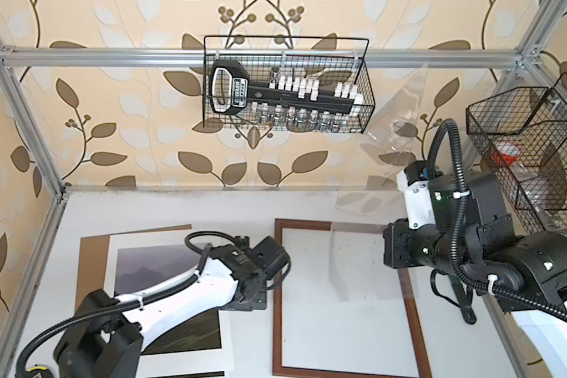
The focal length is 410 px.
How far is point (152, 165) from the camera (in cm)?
120.4
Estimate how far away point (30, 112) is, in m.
1.06
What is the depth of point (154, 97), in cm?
102.8
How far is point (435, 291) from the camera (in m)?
0.56
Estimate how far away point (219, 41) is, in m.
0.92
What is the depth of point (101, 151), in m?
1.17
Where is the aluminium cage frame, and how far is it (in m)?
(516, 62), 0.929 m
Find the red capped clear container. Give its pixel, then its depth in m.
(505, 150), 0.894 m
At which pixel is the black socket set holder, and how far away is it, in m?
(231, 90), 0.864 m
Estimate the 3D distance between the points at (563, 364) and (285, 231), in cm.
75.8
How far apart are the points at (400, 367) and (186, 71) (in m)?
0.83
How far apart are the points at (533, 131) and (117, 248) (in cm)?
100.4
